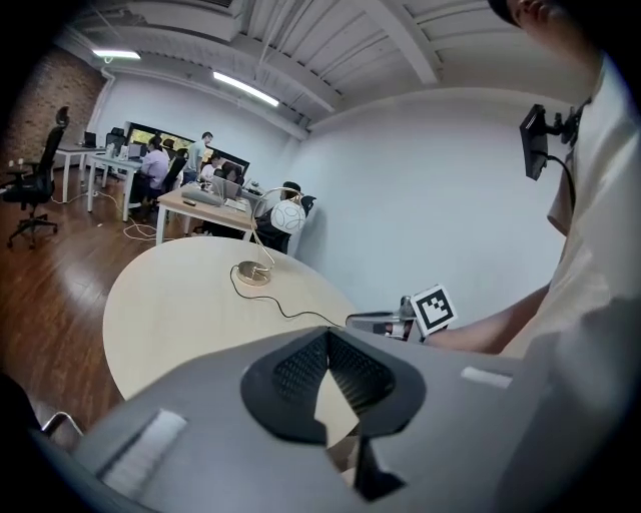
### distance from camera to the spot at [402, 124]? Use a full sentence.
The spot at [402, 124] lies at roughly 43.2 inches from the camera.

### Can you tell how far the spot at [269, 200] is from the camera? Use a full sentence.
Relative to the camera, the spot at [269, 200] sits at a depth of 125.8 inches.

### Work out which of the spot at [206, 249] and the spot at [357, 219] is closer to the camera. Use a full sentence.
Checking the spot at [206, 249] against the spot at [357, 219], the one with less depth is the spot at [206, 249].

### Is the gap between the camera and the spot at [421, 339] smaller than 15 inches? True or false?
True.

